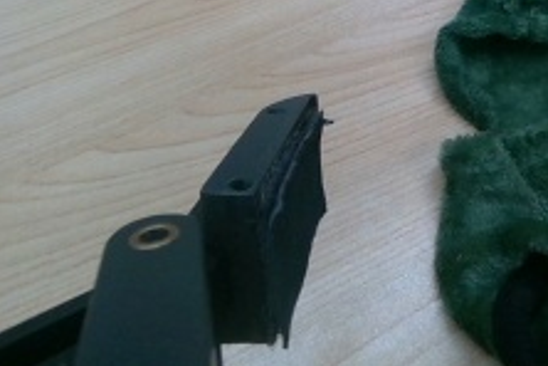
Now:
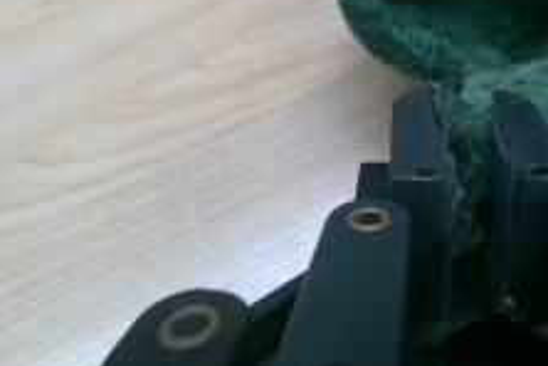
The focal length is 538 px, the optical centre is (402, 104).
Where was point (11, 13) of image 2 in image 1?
[171, 6]
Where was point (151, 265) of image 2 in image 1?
hidden
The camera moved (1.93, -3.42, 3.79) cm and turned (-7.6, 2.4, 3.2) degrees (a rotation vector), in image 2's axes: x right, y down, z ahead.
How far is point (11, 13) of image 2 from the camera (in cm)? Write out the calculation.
Match in image 1: (171, 6)
Lens distortion: too large to triangulate
Estimated depth: about 17.3 cm
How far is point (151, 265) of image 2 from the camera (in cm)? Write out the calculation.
Match in image 1: hidden, so can't triangulate
Estimated depth: about 14.2 cm
